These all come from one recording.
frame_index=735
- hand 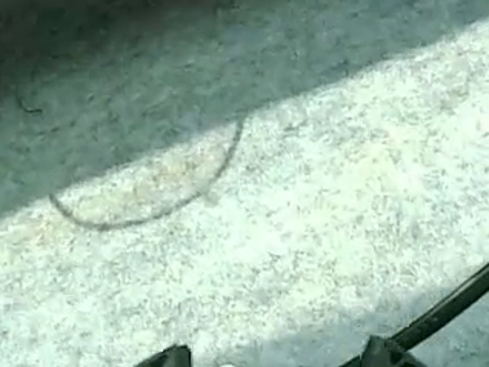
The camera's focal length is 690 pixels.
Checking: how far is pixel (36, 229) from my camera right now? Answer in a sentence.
The depth of pixel (36, 229) is 28.6 cm.
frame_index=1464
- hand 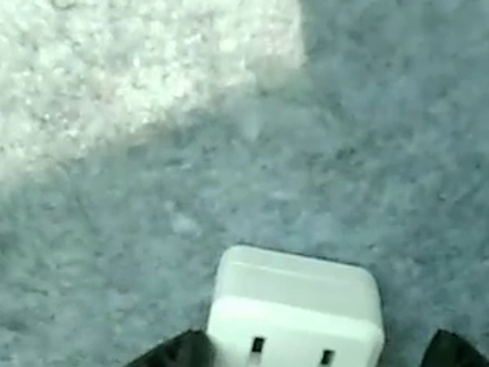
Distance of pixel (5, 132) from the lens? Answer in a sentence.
The z-distance from the camera to pixel (5, 132) is 11.8 cm.
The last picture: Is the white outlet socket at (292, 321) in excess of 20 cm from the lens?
no
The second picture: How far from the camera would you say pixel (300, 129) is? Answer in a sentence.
The estimated depth of pixel (300, 129) from the camera is 11.8 cm.
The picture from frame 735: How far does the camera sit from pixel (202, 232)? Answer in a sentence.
The depth of pixel (202, 232) is 26.0 cm.
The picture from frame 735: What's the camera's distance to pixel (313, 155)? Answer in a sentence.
The estimated depth of pixel (313, 155) from the camera is 26.6 cm.
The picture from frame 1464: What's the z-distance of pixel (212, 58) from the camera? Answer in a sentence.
Along the camera's viewing axis, pixel (212, 58) is 11.2 cm out.
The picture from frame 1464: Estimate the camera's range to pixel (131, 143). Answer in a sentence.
The distance between the lens and pixel (131, 143) is 11.9 cm.
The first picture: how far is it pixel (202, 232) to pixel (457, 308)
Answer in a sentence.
The direct distance between pixel (202, 232) and pixel (457, 308) works out to 9.9 cm.
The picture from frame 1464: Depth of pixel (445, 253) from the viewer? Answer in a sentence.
The camera sees pixel (445, 253) at a depth of 12.9 cm.
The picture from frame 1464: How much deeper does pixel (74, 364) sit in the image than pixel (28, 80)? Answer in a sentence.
From the camera, pixel (74, 364) is more distant than pixel (28, 80) by 2.7 cm.
